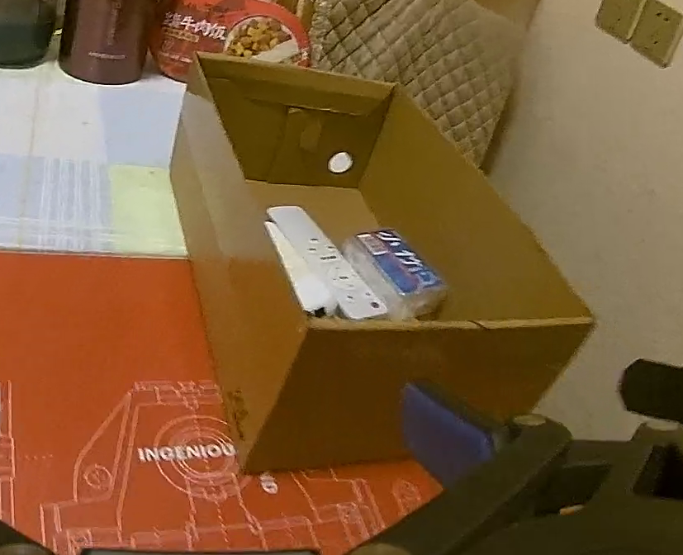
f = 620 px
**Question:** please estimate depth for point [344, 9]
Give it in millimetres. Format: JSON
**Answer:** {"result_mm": 821}

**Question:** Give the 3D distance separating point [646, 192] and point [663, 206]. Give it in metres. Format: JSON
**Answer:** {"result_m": 0.041}

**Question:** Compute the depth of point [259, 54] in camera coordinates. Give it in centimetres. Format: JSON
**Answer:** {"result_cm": 73.3}

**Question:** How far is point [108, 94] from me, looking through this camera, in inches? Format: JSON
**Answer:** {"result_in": 26.1}

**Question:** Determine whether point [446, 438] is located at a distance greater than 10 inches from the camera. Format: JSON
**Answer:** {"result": false}

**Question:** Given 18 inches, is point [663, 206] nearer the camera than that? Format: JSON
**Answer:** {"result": false}

